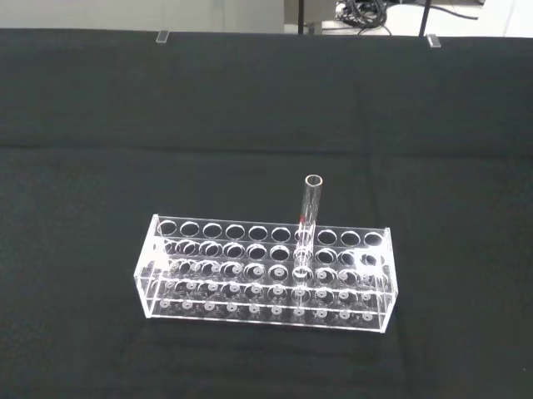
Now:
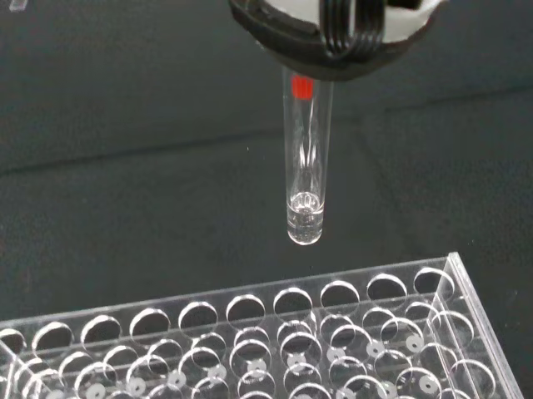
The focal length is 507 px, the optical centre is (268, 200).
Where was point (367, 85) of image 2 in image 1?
[379, 135]
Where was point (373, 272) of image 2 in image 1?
[346, 229]
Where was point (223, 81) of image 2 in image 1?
[288, 116]
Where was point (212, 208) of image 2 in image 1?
[269, 190]
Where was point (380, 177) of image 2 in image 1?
[371, 191]
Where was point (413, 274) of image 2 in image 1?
[365, 234]
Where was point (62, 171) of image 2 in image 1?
[184, 153]
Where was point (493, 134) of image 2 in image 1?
[448, 179]
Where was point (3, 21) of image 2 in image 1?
[151, 48]
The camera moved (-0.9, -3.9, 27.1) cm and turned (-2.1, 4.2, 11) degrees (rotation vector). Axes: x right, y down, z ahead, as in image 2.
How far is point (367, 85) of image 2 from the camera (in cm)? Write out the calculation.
Match in image 1: (379, 135)
Lens distortion: small
With the camera's turn undone = (379, 135) rotated by (2.1, -4.2, -11) degrees = (325, 101)
Disparity in x = 325 − 367 = -42 px
Pixels from centre = 325 − 268 = 57 px
Depth = (focal length × move right − pixels from centre × move ahead) ÷ disparity = (507 × (-0.9) − 57 × 27.1) ÷ (-42) = (-456.3 − 1544.7) ÷ (-42) = -2001 ÷ (-42) = 47.6 cm
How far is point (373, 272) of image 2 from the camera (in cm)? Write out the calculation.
Match in image 1: (346, 229)
Lens distortion: small
With the camera's turn undone = (346, 229) rotated by (2.1, -4.2, -11) degrees = (311, 199)
Disparity in y = 199 − 272 = -73 px
Pixels from centre = 199 − 200 = -1 px
Depth = (focal length × move down − pixels from centre × move ahead) ÷ disparity = (507 × (-3.9) − (-1) × 27.1) ÷ (-73) = (-1977.3 − (-27.1)) ÷ (-73) = -1950.2 ÷ (-73) = 26.7 cm
